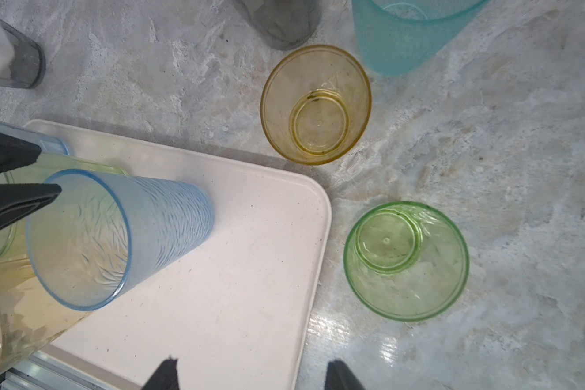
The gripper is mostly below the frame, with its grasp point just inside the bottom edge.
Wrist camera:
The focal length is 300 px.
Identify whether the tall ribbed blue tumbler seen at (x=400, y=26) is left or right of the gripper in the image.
Compared with the jaws, the tall ribbed blue tumbler seen at (x=400, y=26) is off to the right.
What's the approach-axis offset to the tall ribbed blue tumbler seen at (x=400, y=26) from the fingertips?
Looking down the gripper's axis, the fingertips are behind the tall ribbed blue tumbler seen at (x=400, y=26) by 11.8 cm.
